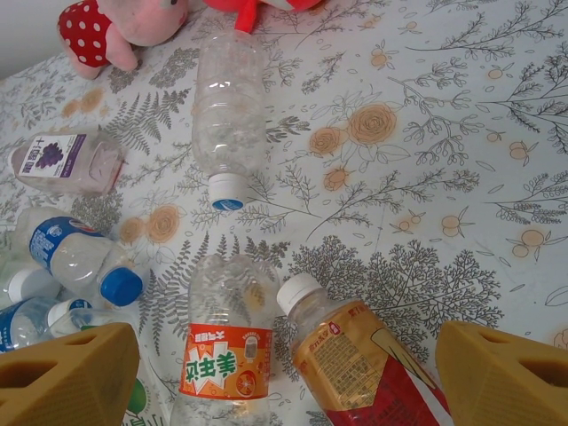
Question: Suppose the red-labelled bottle near [373, 364] and a cup placed at the exact middle of the image trade positions. Which way does the cup travel, right or left? Format: JSON
Answer: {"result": "right"}

Question: Suppose the red-labelled bottle near [373, 364] gets nudged to the left in the picture; would it end up more centred? Format: JSON
Answer: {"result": "yes"}

Question: If they were exactly equal in size, which would fill less of the frame: the red-labelled bottle near [373, 364] or the blue cap near [228, 204]? Format: JSON
Answer: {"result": "the blue cap"}

